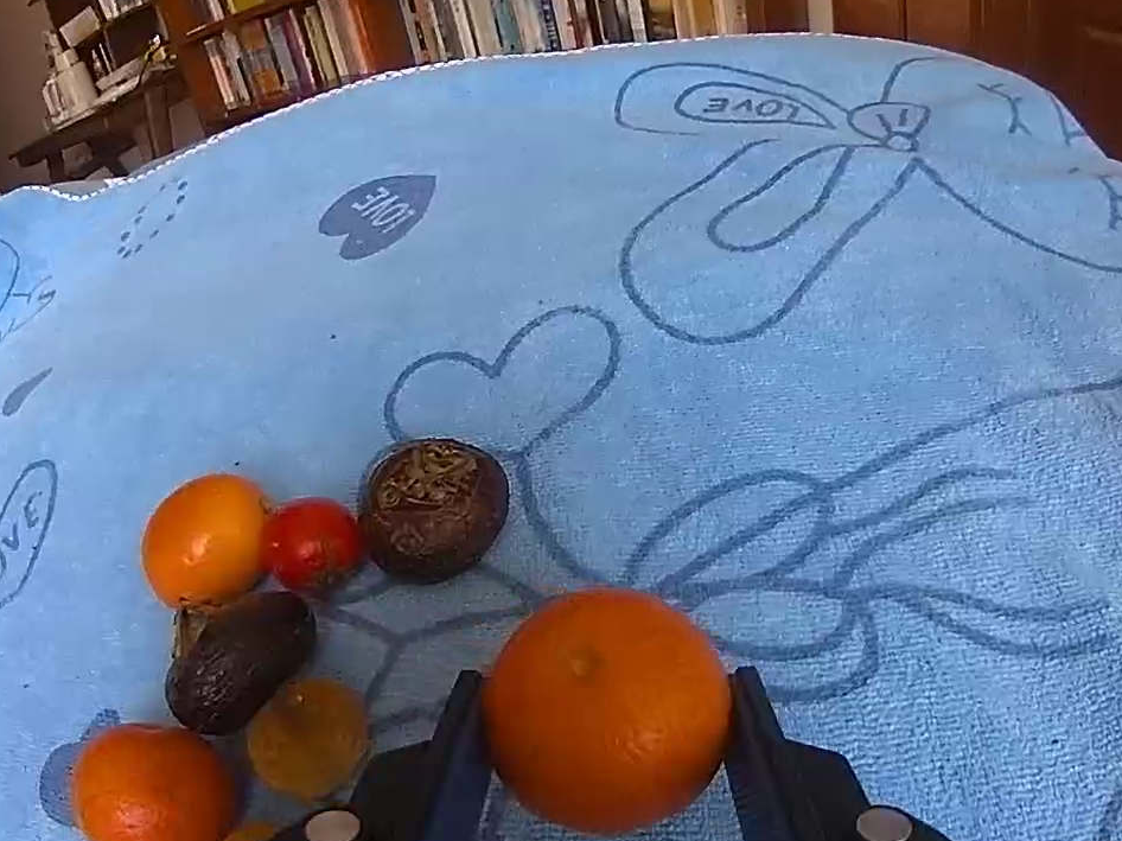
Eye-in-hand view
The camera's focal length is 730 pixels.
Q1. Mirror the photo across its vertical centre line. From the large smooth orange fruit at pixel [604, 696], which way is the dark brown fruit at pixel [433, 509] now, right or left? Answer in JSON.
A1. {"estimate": "right"}

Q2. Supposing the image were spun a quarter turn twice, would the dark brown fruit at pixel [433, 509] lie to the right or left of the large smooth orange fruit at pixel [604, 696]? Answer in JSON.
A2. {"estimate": "right"}

